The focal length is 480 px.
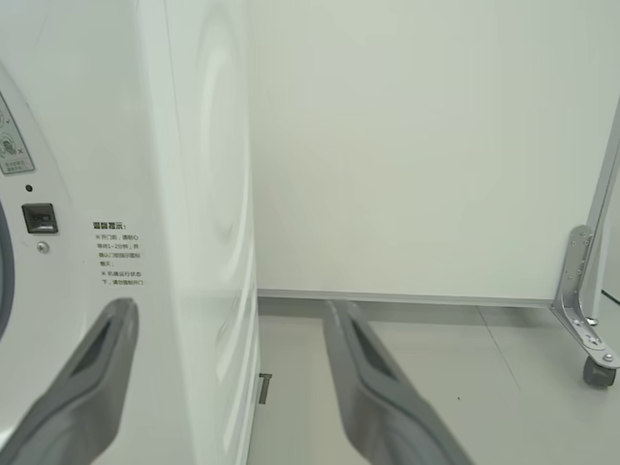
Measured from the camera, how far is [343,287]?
97.1 cm

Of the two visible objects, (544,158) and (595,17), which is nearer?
(595,17)

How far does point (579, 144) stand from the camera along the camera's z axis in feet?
2.803

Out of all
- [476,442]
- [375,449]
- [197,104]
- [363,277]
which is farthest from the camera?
[363,277]

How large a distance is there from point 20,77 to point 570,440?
838 millimetres

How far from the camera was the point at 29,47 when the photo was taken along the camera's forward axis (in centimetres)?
23.4

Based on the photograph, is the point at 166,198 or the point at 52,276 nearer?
the point at 166,198

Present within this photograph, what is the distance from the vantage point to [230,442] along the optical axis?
19.53 inches

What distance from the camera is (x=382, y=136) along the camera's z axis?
84.4cm

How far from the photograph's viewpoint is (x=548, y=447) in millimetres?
743

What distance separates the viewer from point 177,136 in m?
0.290

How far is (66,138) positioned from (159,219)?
70 millimetres

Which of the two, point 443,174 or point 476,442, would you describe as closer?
point 476,442

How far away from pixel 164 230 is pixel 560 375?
0.846 metres

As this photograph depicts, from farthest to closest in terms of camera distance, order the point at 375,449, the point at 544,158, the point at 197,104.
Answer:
the point at 544,158 → the point at 197,104 → the point at 375,449

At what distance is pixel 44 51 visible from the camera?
235mm

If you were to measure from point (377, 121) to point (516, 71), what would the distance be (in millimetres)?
209

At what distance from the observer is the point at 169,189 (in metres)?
0.280

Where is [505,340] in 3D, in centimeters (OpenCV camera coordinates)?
(36.5, 20.8, 99.1)

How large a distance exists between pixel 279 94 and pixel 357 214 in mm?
255

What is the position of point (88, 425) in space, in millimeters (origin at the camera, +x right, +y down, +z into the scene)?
(-34, 30, 68)

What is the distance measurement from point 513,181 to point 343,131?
0.294m

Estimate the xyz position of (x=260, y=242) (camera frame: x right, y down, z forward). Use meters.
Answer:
(-0.098, 0.019, 0.928)
